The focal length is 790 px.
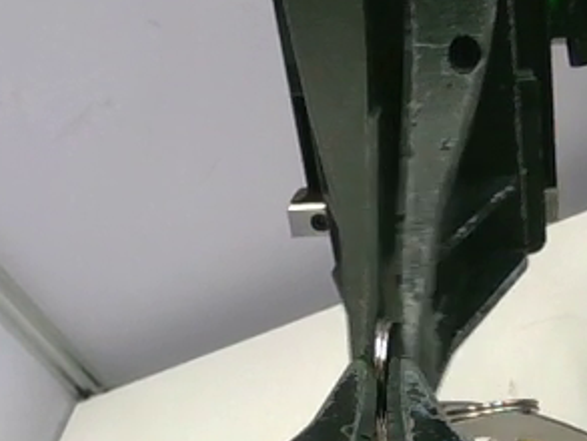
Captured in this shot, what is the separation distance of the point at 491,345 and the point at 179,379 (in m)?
0.38

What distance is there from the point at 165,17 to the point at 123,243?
0.27 metres

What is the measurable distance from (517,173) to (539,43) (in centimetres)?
3.6

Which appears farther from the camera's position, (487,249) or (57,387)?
(57,387)

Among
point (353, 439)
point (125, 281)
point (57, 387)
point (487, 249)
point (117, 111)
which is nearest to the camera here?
point (353, 439)

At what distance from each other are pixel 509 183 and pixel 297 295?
706 millimetres

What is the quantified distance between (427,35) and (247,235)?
693mm

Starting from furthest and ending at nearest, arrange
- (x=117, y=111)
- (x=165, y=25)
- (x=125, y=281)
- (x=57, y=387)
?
1. (x=57, y=387)
2. (x=125, y=281)
3. (x=117, y=111)
4. (x=165, y=25)

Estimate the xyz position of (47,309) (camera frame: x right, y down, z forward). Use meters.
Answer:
(-0.292, 0.108, 0.975)

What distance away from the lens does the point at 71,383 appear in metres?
1.01

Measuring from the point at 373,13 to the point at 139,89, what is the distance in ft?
2.06

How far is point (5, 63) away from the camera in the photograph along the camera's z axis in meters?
0.80

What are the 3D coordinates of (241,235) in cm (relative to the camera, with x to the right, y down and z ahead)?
(-5.4, 1.7, 86.6)

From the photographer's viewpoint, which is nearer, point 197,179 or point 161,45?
point 161,45

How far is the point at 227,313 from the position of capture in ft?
3.05

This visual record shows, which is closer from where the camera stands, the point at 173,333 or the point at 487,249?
the point at 487,249

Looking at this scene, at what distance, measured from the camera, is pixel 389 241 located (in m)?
0.17

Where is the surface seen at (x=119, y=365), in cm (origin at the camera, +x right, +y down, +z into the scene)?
(-21.7, 18.4, 101.0)

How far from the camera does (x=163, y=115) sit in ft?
2.63

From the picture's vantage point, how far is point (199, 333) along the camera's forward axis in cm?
95.6

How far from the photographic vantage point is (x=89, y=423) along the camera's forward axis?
0.91 meters

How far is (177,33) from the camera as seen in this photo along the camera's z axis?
752 millimetres

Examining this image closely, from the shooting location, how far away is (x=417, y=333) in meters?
0.15
